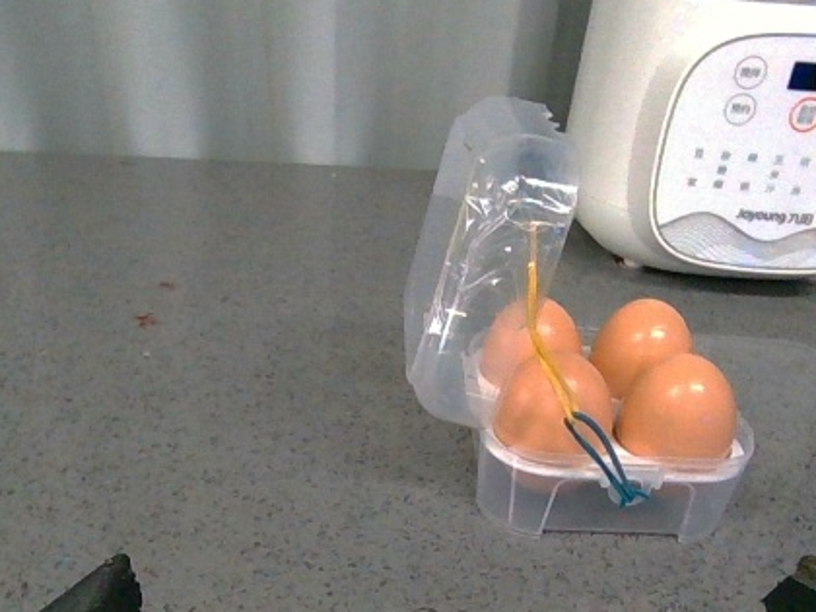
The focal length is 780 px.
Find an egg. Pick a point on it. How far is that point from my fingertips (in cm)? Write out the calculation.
Where the fingertips would meet: pixel (453, 585), depth ≈ 10.2 cm
Egg: pixel (679, 410), depth ≈ 26.6 cm
Ahead = object depth - fingertip depth = 26.6 - 10.2 = 16.4 cm
Right of the fingertips ≈ 9.2 cm
Down from the fingertips ≈ -2.5 cm
Total distance = √(ahead² + right² + down²) = √(16.4² + 9.2² + (-2.5)²) = 19.0 cm
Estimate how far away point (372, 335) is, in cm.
42.6
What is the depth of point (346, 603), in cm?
25.4
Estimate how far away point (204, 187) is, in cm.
67.4
